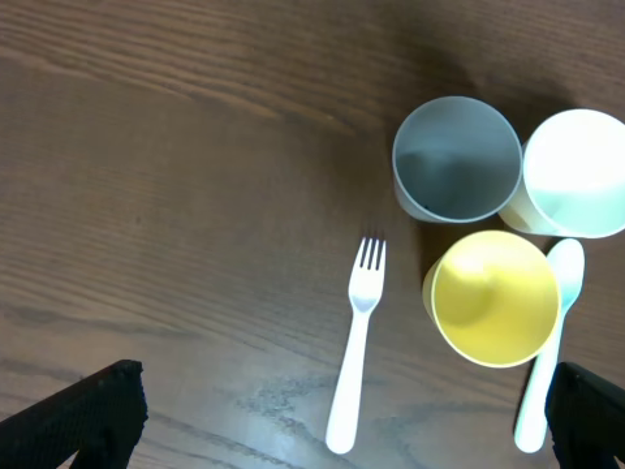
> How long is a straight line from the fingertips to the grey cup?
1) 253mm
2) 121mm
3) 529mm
1) 253mm
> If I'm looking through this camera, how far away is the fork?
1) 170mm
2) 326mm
2) 326mm
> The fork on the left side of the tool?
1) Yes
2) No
2) No
